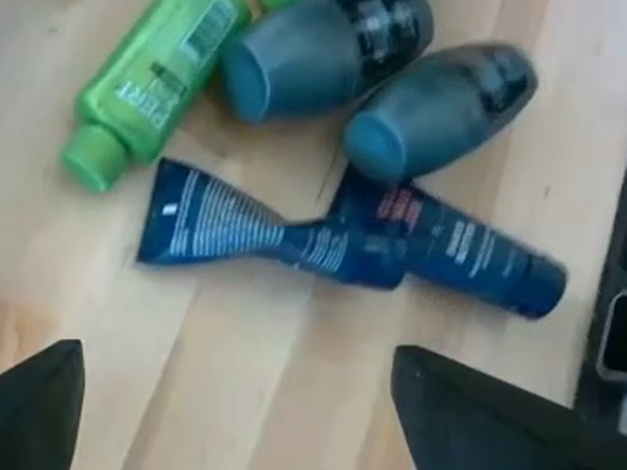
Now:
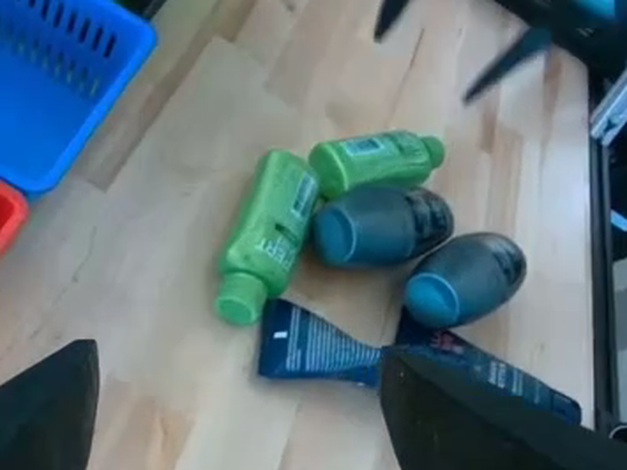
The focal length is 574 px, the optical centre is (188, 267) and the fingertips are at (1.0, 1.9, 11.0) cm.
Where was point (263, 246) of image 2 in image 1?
[125, 93]
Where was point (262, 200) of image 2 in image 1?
[146, 33]
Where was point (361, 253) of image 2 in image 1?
[282, 100]
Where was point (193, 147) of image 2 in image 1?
out of view
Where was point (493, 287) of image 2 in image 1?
[461, 127]
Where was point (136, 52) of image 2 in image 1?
out of view
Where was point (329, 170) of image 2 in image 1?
out of view
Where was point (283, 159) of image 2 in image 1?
out of view
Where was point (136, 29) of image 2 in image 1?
out of view
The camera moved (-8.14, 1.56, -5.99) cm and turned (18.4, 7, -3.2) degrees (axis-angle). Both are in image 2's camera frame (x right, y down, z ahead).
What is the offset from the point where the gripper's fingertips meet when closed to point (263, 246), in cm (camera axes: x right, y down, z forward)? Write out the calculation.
In image 1: (125, 93)
Lens distortion: small
Without the rotation = (125, 93) rotated by (-18.4, -7, 3.2) degrees = (61, 276)
Disparity in x = 61 - 263 = -202 px
Pixels from centre = 61 - 188 = -127 px
Depth = (focal length * move right - pixels from centre * move ahead) / disparity = (574 * (-8.14) - (-127) * (-5.99)) / (-202) = (-4672.36 - 760.73) / (-202) = -5433.09 / (-202) = 26.9 cm
Right of the camera = (x - centre x) * depth / focal length = (263 - 188) * 26.9 / 574 = 3.5 cm
Down from the camera = (y - centre y) * depth / focal length = (246 - 267) * 26.9 / 574 = -1.0 cm
Offset = (right, down, depth) - fingertips = (3.5, -1.0, 26.9) - (1.0, 1.9, 11.0) = (2.5, -2.9, 15.9) cm
Would closing now pinch that exact spot? no
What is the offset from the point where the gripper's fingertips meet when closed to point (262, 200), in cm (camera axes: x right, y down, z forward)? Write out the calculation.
In image 1: (146, 33)
Lens distortion: small
Without the rotation = (146, 33) rotated by (-18.4, -7, 3.2) degrees = (87, 224)
Disparity in x = 87 - 262 = -175 px
Pixels from centre = 87 - 188 = -101 px
Depth = (focal length * move right - pixels from centre * move ahead) / disparity = (574 * (-8.14) - (-101) * (-5.99)) / (-175) = (-4672.36 - 604.99) / (-175) = -5277.35 / (-175) = 30.2 cm
Right of the camera = (x - centre x) * depth / focal length = (262 - 188) * 30.2 / 574 = 3.9 cm
Down from the camera = (y - centre y) * depth / focal length = (200 - 267) * 30.2 / 574 = -3.5 cm
Offset = (right, down, depth) - fingertips = (3.9, -3.5, 30.2) - (1.0, 1.9, 11.0) = (2.9, -5.4, 19.2) cm
Would closing now pinch that exact spot? no
